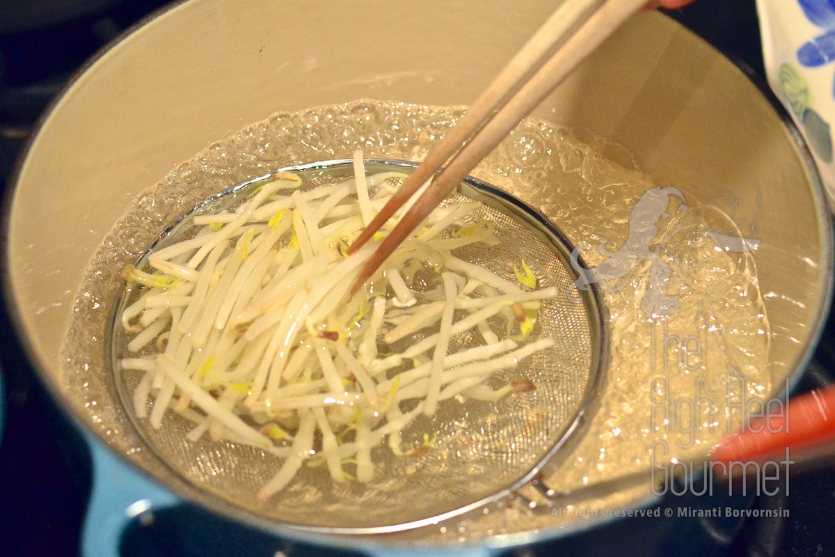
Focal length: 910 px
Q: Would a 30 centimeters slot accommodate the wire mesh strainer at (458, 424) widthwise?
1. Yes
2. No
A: 1. Yes
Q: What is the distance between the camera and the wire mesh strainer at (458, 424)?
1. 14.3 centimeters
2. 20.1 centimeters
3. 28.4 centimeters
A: 3. 28.4 centimeters
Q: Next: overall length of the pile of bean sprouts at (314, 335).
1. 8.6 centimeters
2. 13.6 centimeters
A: 2. 13.6 centimeters
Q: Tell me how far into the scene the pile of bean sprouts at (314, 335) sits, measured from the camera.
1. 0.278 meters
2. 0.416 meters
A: 1. 0.278 meters
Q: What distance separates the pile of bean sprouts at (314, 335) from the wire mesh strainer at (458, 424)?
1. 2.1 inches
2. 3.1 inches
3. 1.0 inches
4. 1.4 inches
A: 1. 2.1 inches
